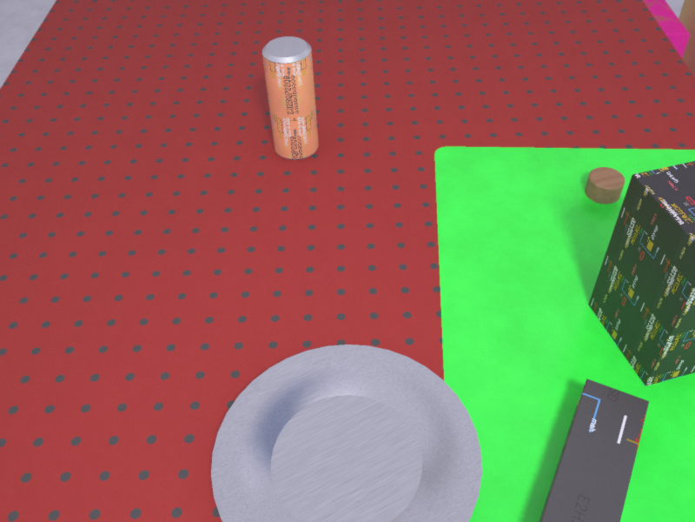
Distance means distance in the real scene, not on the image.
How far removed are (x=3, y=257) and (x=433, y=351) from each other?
45.6 cm

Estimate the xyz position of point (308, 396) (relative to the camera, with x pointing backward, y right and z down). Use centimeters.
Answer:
(-57.8, -3.3, 11.4)

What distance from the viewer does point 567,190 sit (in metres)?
0.76

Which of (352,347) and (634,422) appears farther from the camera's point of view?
(352,347)

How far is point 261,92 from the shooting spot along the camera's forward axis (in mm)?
921

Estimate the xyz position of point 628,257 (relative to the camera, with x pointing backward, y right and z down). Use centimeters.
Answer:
(-56.4, 23.1, -0.2)

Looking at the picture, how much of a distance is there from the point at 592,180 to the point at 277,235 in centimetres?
34.2

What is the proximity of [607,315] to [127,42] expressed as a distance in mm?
794

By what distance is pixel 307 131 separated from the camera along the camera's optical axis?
2.586 ft

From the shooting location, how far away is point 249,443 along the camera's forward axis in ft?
1.79

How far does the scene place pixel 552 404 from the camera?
572mm

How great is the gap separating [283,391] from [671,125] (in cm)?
59.0

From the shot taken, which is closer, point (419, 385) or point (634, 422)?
point (634, 422)

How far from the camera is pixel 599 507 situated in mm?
471

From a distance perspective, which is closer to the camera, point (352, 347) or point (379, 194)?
point (352, 347)

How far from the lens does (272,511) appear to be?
20.00 inches

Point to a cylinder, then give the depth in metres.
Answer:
(605,185), 0.729 metres

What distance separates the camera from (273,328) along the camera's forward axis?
639 millimetres
